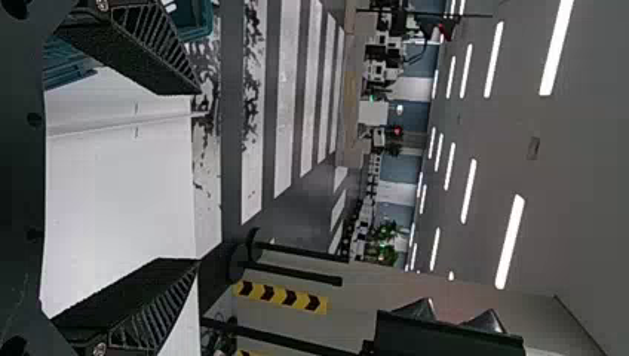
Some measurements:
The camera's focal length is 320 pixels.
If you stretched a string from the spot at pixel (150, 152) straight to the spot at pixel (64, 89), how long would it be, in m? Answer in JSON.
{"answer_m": 0.16}
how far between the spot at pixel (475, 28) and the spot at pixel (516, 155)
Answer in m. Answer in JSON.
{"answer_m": 4.66}
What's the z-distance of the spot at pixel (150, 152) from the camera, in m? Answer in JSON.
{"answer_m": 0.53}
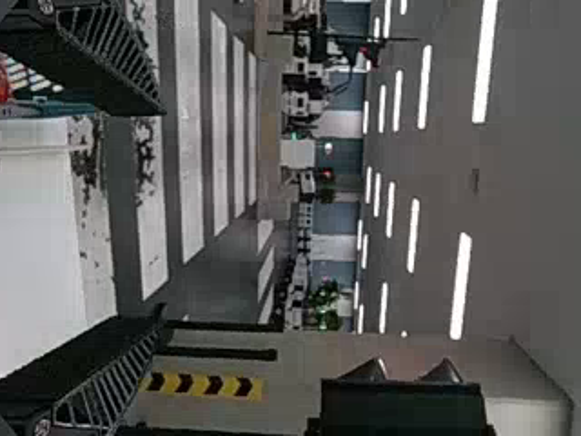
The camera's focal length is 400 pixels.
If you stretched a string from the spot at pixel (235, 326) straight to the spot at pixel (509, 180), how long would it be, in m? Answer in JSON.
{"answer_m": 2.51}
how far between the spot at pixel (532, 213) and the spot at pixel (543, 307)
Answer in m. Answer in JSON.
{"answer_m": 0.69}
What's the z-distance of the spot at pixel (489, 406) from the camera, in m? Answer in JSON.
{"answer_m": 2.33}
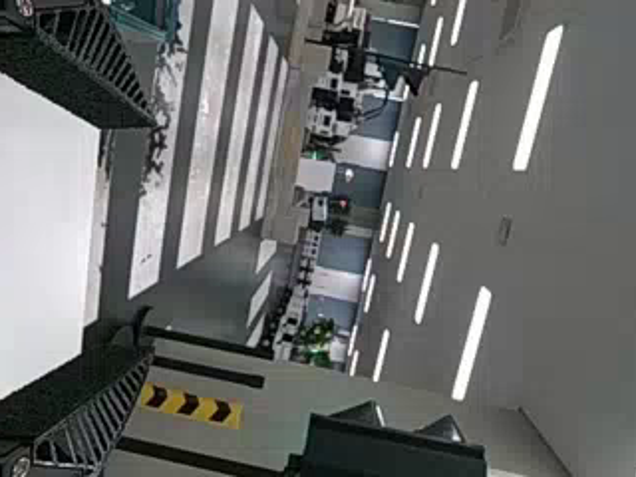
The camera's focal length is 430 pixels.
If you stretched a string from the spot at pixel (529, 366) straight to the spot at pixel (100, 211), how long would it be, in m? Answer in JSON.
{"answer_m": 2.99}
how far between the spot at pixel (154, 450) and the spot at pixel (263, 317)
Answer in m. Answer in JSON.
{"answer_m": 7.51}
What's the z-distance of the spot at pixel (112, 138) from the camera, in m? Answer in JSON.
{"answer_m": 2.00}
